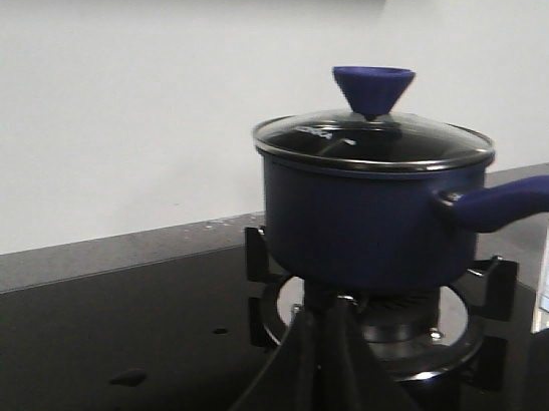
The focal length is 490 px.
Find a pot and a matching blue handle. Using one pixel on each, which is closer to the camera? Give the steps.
Pot: pixel (377, 203), depth ~ 29.3 cm
Matching blue handle: pixel (371, 88), depth ~ 32.7 cm
Comparison: 29.3 < 32.7
Closer: pot
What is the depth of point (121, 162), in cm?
52.6
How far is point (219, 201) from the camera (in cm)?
59.6
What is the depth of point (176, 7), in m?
0.505
